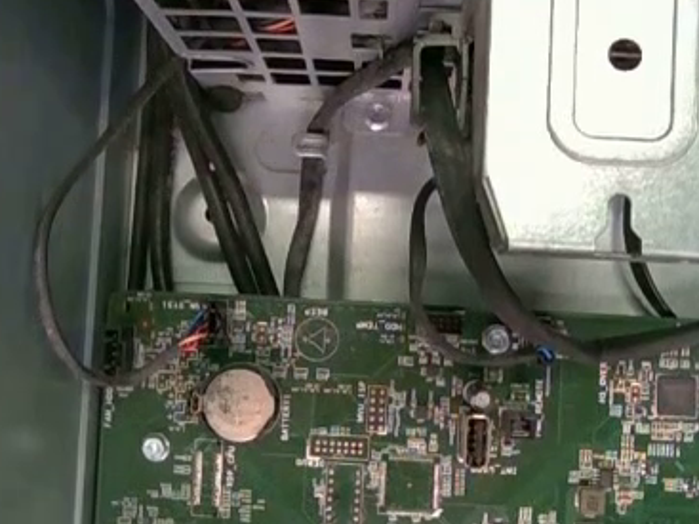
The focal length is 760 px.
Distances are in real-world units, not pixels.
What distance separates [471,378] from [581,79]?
0.10 meters

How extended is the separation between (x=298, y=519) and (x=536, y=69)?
14.0 cm

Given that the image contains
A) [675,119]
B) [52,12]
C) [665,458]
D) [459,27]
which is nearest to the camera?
[675,119]

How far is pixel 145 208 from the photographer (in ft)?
0.76

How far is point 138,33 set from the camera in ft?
0.73

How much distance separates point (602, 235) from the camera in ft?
0.44

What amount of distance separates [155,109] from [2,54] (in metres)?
0.07

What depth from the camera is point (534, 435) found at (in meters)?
0.21

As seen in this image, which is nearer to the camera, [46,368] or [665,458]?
[46,368]

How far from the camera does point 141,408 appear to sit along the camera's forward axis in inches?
8.47

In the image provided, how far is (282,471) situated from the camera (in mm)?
212

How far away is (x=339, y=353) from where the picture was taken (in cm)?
21.4

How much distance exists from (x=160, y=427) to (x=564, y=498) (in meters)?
0.12

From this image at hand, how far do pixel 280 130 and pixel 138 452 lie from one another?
0.11 metres

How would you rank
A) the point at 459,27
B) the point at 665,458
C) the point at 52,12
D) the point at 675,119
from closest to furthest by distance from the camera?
1. the point at 675,119
2. the point at 459,27
3. the point at 52,12
4. the point at 665,458

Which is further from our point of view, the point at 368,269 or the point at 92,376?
the point at 368,269

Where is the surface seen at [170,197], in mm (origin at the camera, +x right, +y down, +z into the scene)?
(-55, -20, 235)

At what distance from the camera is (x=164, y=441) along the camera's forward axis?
0.21 m

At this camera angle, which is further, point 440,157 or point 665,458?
point 665,458

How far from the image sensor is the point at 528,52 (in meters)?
0.14

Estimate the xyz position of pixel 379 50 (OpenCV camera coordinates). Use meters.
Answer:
(0.008, -0.053, 0.192)

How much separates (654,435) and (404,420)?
0.07 meters

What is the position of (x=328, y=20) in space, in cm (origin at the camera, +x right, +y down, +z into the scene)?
(-0.5, -5.5, 17.5)
